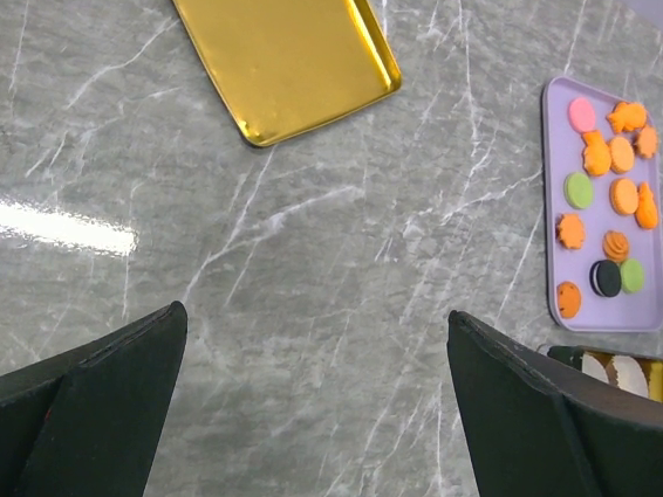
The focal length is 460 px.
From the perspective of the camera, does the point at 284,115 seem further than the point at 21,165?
Yes

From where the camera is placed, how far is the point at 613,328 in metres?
0.556

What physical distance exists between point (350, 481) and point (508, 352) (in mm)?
332

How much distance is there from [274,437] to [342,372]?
0.255 feet

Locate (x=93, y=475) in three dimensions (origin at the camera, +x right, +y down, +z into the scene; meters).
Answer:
(-0.049, 0.047, 0.092)

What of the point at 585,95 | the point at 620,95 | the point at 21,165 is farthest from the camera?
the point at 620,95

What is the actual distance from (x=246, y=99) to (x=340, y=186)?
108 millimetres

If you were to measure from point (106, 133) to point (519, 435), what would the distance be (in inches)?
13.29

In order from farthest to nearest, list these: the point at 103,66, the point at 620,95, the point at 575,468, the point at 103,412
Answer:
1. the point at 620,95
2. the point at 103,66
3. the point at 103,412
4. the point at 575,468

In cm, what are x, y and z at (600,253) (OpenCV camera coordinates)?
(33.4, 0.6, 56.4)

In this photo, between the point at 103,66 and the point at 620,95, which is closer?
the point at 103,66

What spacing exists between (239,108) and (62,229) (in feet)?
0.536

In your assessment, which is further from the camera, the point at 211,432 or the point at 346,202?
the point at 346,202

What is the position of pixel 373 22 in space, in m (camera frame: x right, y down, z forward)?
(0.039, -0.213, 0.437)

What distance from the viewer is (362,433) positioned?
394 mm

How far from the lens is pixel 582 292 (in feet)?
1.769

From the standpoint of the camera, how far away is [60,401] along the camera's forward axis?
81 mm

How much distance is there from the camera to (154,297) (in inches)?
13.14

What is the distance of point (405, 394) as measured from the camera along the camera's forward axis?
418mm

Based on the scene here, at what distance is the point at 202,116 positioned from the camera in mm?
367

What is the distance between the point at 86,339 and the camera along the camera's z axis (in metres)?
0.311

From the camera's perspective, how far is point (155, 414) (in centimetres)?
12.4

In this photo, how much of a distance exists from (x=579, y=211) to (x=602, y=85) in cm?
19.2
